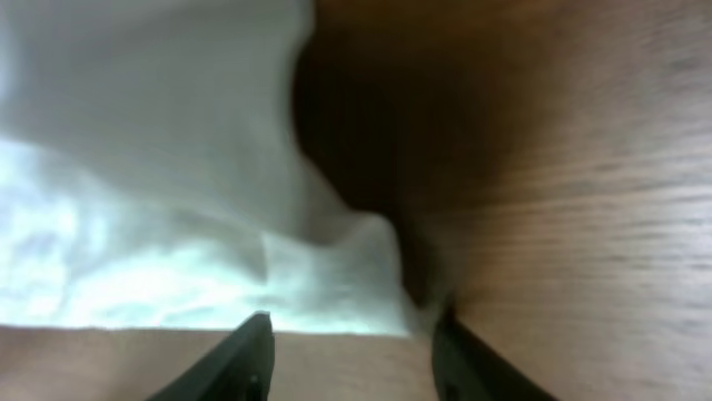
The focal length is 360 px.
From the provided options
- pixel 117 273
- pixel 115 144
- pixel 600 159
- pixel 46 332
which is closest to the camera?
pixel 600 159

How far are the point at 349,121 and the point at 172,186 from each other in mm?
66

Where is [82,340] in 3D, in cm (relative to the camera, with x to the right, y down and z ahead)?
(-16.1, 8.4, 21.3)

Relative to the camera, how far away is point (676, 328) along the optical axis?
0.07 m

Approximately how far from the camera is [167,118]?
0.333 feet

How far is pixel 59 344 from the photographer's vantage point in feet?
0.77

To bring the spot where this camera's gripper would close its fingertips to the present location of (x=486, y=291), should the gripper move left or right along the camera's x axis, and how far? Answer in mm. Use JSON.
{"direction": "right", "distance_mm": 32}

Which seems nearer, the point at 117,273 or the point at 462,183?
the point at 462,183

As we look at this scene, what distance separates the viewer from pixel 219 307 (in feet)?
0.43

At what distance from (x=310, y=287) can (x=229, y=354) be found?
0.04 m

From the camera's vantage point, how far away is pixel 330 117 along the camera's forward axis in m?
0.08

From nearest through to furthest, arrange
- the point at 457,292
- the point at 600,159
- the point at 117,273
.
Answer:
the point at 600,159 → the point at 457,292 → the point at 117,273

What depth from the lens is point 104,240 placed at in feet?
0.45

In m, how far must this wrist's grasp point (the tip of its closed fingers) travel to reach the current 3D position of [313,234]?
0.03

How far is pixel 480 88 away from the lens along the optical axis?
0.06m

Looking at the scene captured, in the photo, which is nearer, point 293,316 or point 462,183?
point 462,183

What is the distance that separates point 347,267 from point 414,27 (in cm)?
6.0

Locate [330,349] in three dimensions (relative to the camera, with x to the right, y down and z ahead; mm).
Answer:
(-7, 50, 120)

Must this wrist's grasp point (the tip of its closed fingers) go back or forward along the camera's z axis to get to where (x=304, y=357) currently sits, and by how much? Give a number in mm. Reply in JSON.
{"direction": "forward", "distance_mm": 34}

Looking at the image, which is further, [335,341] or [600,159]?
[335,341]

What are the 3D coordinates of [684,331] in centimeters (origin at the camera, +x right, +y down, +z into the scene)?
(6.6, 2.6, 7.1)

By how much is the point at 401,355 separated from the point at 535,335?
0.04m

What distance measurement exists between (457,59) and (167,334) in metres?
0.17

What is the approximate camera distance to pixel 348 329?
10.9 cm

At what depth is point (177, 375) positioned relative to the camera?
180 mm

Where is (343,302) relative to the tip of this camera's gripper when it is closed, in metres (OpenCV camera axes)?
(-0.003, -0.005, 0.009)
